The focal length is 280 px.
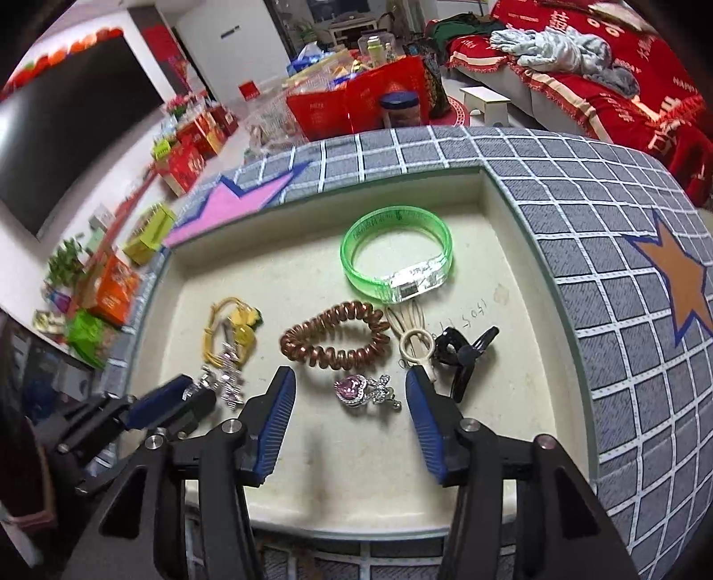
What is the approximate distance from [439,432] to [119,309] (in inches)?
62.44

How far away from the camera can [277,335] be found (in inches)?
6.94

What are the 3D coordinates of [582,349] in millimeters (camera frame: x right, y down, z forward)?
(139, 26, 118)

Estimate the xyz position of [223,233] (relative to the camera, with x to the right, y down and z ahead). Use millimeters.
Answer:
(-108, -61, 212)

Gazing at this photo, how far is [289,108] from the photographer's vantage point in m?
0.522

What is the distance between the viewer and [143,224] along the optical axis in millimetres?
1315

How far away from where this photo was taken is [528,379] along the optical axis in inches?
4.78

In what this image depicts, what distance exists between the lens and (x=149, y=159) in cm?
171.1

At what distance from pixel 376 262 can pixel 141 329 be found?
201 millimetres

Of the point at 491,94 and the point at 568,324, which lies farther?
the point at 491,94

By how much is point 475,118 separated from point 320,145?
1.448 m

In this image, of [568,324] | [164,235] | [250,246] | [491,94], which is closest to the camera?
[568,324]

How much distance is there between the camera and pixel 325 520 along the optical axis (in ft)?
0.366

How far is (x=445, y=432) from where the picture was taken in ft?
0.240

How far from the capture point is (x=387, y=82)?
48.3 centimetres

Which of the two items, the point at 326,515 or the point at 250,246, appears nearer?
the point at 326,515

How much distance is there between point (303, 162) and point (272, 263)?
159mm
